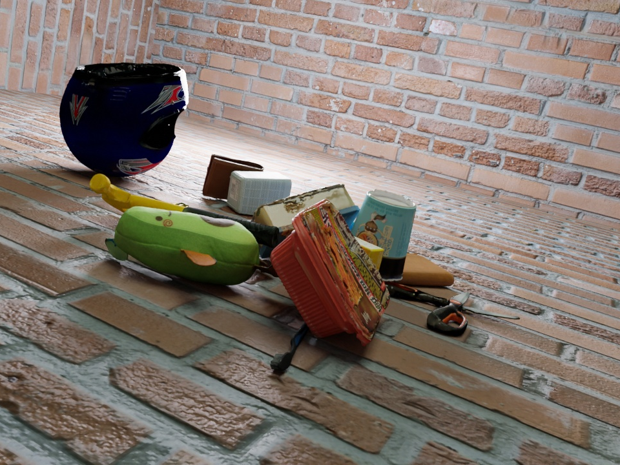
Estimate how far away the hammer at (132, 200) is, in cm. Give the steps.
Edge pixels: (90, 185), (279, 243)
Physical size across the view ≈ 30.8 cm
Size in pixels = √((279 − 90)² + (243 − 185)²) = 198 px
Focal length ≈ 590 px
Depth = focal length × physical size ÷ size in pixels = 590 × 30.8 ÷ 198 = 91.8 cm
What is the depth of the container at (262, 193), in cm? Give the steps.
Edge pixels: (227, 193), (290, 193)
Physical size across the view ≈ 13.4 cm
Size in pixels = 290 − 227 = 63 px
Depth = focal length × physical size ÷ size in pixels = 590 × 13.4 ÷ 63 = 125.5 cm
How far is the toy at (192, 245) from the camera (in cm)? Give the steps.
Edge pixels: (106, 238), (259, 263)
Physical size across the view ≈ 20.7 cm
Size in pixels = √((259 − 106)² + (263 − 238)²) = 155 px
Depth = focal length × physical size ÷ size in pixels = 590 × 20.7 ÷ 155 = 78.8 cm
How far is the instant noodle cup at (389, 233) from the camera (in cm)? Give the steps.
Edge pixels: (402, 195), (383, 280)
Physical size across the view ≈ 13.6 cm
Size in pixels = √((402 − 383)² + (280 − 195)²) = 87 px
Depth = focal length × physical size ÷ size in pixels = 590 × 13.6 ÷ 87 = 92.2 cm
